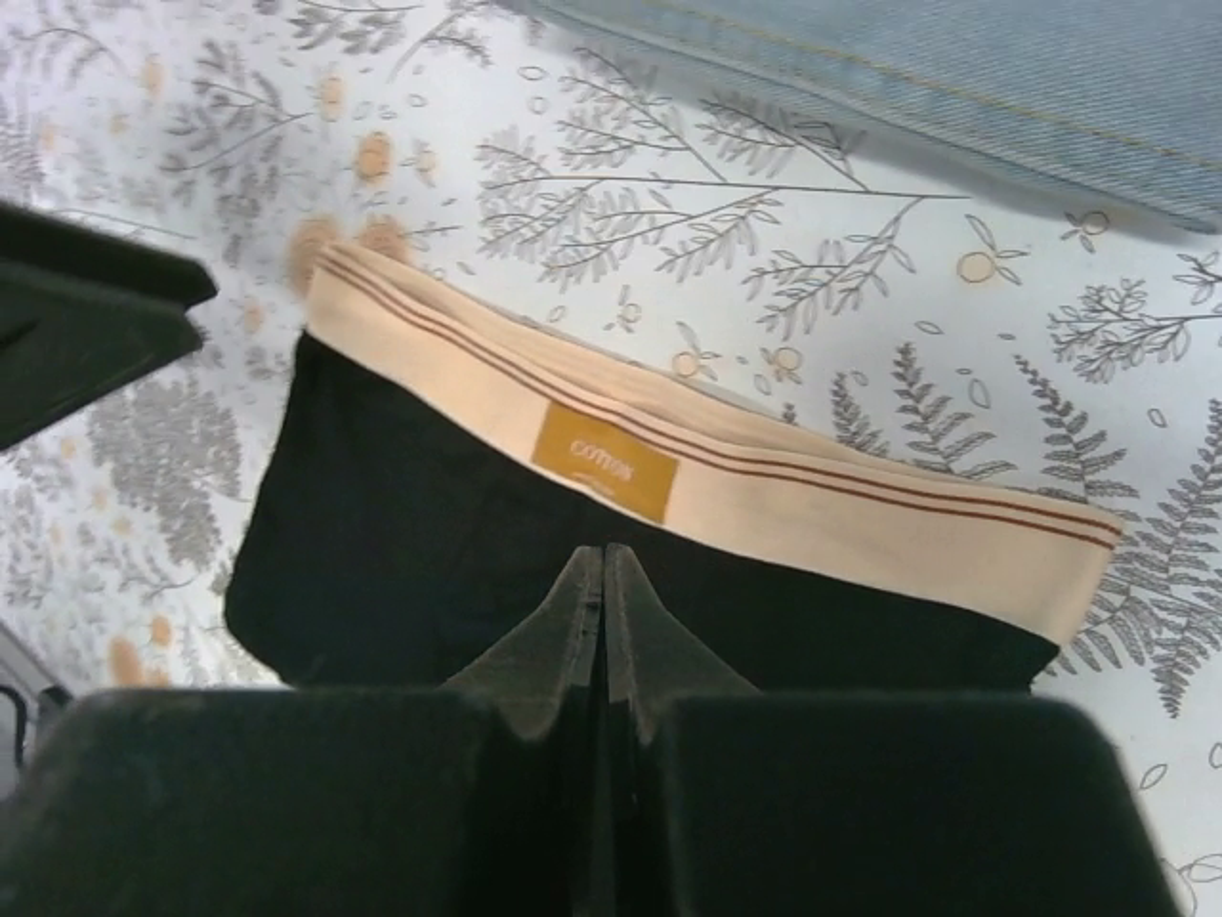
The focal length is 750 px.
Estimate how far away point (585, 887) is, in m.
0.08
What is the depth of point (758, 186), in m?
0.22
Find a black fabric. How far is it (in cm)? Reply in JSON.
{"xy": [401, 543], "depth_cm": 30.6}
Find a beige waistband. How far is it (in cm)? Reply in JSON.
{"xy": [732, 478], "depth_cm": 23.8}
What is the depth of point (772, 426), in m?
0.23
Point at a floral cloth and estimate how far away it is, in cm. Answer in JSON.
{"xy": [936, 316], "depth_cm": 20.3}
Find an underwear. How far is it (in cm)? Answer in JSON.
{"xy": [461, 444], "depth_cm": 28.7}
